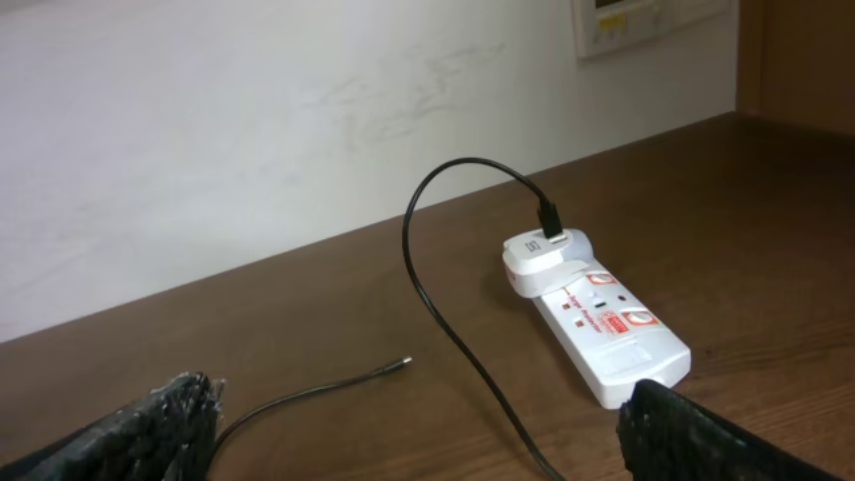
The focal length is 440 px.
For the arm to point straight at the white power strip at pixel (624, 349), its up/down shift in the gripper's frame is 4.5in down.
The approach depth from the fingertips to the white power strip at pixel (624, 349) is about 6.2in.
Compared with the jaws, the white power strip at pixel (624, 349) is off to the right.
